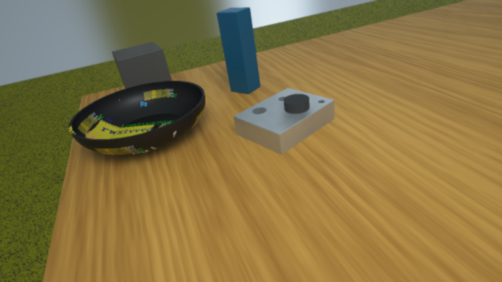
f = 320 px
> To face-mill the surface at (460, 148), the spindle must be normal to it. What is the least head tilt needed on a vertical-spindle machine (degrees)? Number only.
0
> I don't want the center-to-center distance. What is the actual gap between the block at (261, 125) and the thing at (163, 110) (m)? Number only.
0.03
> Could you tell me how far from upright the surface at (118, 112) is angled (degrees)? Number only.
46
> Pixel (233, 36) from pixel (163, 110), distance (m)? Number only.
0.12
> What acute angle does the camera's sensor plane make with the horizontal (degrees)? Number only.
59
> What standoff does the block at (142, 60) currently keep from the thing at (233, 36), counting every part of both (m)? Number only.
0.09
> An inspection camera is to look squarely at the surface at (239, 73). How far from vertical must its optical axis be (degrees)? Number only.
90
